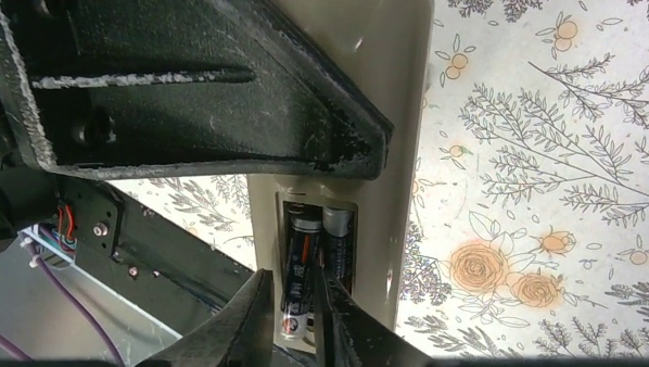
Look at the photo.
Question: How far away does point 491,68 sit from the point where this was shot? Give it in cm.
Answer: 30.8

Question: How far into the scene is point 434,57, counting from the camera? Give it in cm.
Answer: 31.7

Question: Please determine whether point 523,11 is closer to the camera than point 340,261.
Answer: No

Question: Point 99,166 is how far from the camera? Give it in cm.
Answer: 11.2

